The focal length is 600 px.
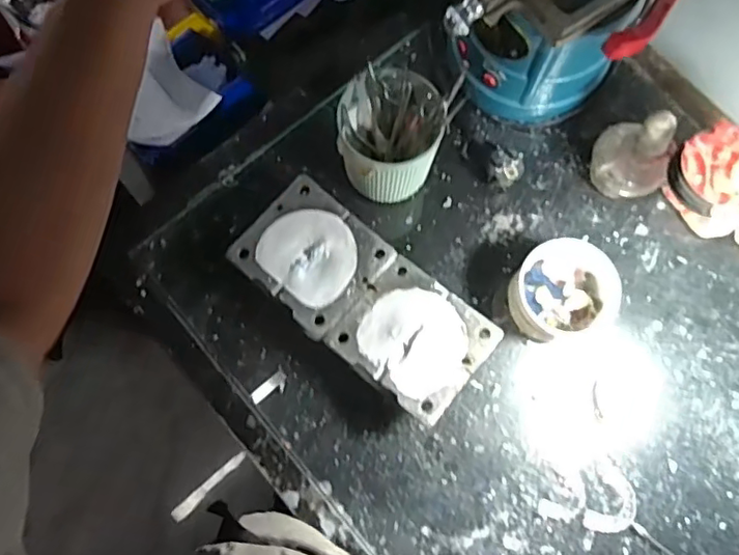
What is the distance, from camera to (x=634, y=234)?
63.5 cm

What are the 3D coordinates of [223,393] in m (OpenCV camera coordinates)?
(-0.145, 0.115, 0.594)

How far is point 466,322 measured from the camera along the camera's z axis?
565 mm

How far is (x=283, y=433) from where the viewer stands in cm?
58.7

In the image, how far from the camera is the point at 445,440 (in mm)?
585

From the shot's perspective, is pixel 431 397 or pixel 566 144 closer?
pixel 431 397

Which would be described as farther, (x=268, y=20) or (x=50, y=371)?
(x=50, y=371)

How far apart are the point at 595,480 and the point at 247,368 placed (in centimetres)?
35.6

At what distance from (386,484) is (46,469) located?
3.106 feet

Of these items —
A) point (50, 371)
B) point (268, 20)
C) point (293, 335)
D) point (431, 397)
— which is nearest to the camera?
point (431, 397)

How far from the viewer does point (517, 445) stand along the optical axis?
585mm

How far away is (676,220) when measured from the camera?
25.26 inches

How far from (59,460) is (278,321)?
0.884m

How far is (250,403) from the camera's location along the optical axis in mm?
591

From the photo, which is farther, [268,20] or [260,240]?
[268,20]

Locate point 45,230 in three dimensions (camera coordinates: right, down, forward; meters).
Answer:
(-0.190, -0.027, 0.351)

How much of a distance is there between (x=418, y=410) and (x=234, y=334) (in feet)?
0.670

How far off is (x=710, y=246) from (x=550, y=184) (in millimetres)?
177

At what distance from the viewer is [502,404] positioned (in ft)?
1.952

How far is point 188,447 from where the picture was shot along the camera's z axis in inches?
50.79

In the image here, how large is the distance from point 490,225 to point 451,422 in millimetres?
208

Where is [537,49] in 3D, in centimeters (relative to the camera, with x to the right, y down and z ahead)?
(15.4, -20.9, 55.3)

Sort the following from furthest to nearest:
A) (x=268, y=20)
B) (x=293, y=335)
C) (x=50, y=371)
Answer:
(x=50, y=371), (x=268, y=20), (x=293, y=335)
